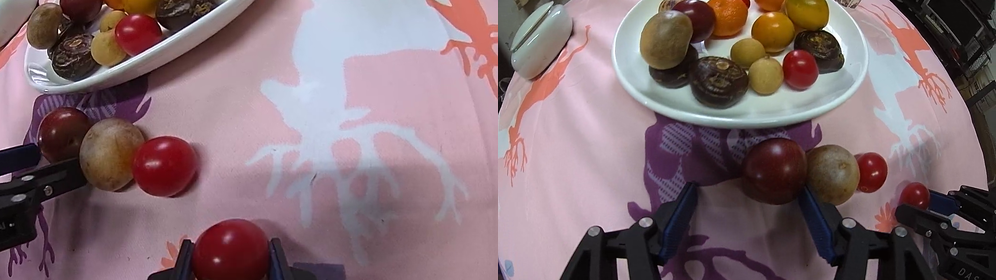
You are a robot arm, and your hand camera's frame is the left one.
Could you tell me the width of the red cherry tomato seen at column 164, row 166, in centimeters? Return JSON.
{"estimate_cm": 3.4}
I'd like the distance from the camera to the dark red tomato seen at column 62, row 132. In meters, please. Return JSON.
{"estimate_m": 0.152}
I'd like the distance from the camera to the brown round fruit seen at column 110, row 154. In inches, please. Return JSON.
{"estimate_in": 5.6}
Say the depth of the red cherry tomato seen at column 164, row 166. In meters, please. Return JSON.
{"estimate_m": 0.135}
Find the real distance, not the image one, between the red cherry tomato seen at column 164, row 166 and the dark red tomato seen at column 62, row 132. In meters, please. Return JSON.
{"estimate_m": 0.075}
